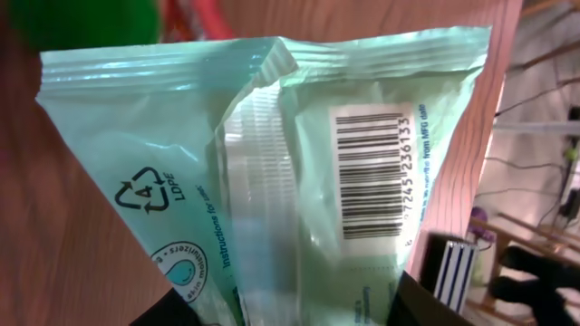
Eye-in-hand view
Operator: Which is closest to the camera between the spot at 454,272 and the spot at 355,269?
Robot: The spot at 355,269.
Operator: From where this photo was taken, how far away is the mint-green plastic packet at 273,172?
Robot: About 7.0 centimeters.
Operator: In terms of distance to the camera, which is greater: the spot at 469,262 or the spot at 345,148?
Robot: The spot at 469,262.
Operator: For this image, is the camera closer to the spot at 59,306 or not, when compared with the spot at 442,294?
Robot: Yes.
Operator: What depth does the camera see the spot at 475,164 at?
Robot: About 38.9 centimeters.
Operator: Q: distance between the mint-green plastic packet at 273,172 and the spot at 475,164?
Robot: About 40.8 centimeters.
